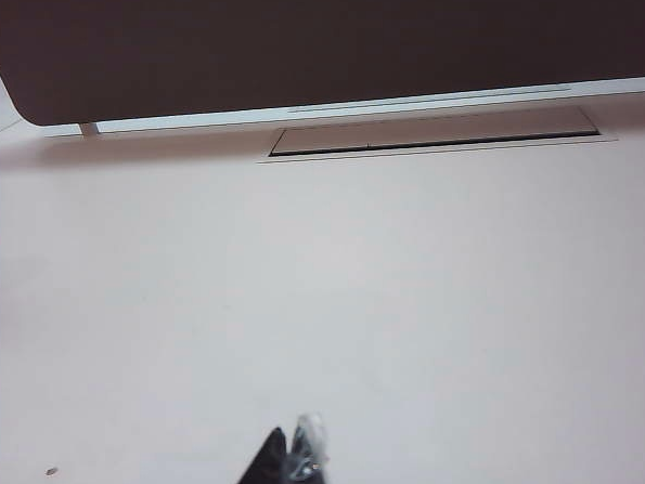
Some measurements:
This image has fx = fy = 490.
Q1. What's the distance from my viewpoint to the spot at pixel (325, 276), in mm? Digits only.
A1. 375

Q2. What's the distance from my viewpoint to the spot at pixel (485, 369), in mm? Digits only.
A2. 278

Q3. What's the distance from my viewpoint to the spot at pixel (235, 214), in mm? Digits only.
A3. 480

Q4. What's the distance from my viewpoint to the spot at pixel (216, 420), in mm? Digits only.
A4. 274

